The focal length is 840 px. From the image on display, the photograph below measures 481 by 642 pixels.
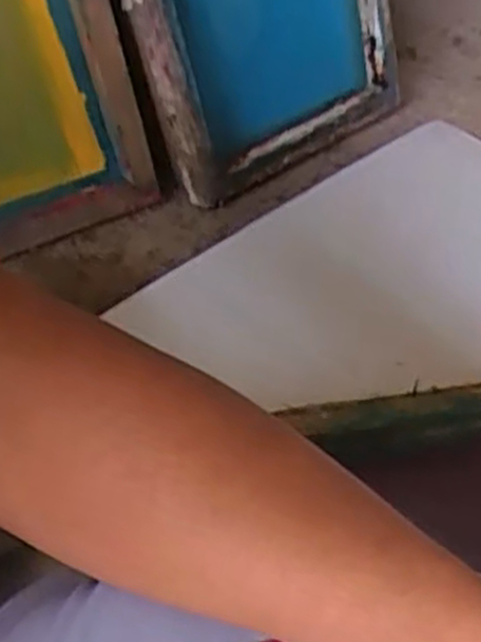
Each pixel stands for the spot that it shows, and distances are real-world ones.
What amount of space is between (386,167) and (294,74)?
159 millimetres

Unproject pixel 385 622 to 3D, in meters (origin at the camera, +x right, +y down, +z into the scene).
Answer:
(0.053, 0.112, 0.297)

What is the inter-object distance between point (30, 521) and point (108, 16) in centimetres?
73.4

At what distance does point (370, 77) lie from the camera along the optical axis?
1119 millimetres

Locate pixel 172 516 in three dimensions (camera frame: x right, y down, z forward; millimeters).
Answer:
(-24, 69, 294)

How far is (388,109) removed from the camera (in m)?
1.15

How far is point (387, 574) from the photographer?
29.9 centimetres

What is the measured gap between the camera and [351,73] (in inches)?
43.33

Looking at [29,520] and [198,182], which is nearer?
[29,520]

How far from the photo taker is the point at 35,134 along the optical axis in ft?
3.06

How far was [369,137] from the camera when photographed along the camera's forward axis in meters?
1.12

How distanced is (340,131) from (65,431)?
877 mm

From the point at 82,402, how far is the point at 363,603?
123mm

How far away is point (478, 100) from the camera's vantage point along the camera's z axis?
1.17 metres

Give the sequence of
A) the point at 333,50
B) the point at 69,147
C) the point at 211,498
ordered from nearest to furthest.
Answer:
the point at 211,498
the point at 69,147
the point at 333,50

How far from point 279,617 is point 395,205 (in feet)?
2.46

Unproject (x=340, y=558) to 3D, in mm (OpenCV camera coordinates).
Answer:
(36, 87, 299)

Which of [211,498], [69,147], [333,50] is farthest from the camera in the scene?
[333,50]

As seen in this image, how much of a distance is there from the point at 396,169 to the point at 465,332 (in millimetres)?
282

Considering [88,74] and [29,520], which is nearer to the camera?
[29,520]

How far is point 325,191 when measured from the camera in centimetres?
101.8

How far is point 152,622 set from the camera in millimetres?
321

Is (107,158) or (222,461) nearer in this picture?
(222,461)
